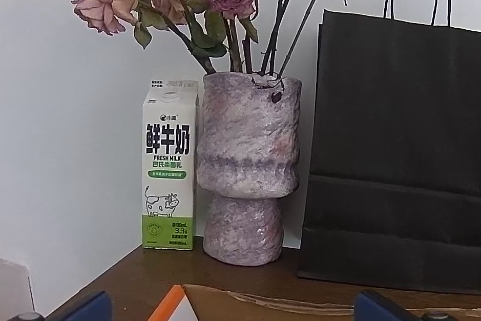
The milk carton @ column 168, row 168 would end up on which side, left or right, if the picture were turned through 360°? left
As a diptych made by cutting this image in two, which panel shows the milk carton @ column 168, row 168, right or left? left
